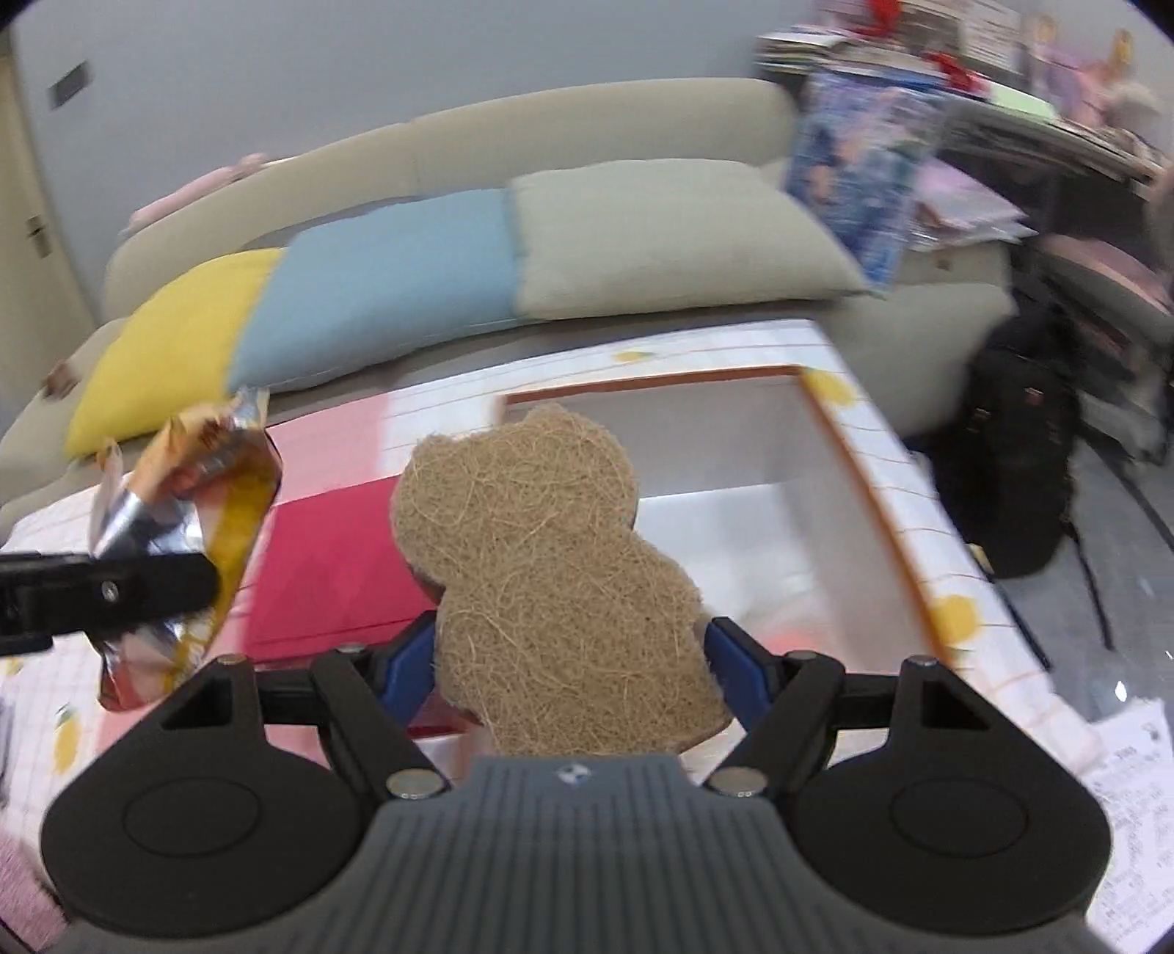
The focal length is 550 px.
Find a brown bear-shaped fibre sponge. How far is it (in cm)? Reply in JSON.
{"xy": [543, 573], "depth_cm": 13.2}
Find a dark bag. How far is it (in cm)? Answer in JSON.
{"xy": [1020, 470], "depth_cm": 63.4}
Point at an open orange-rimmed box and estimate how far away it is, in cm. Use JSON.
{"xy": [858, 483], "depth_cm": 28.3}
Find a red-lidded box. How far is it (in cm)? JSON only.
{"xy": [330, 573], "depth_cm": 26.8}
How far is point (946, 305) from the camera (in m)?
0.688
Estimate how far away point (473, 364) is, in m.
0.662
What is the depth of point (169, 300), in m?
0.725
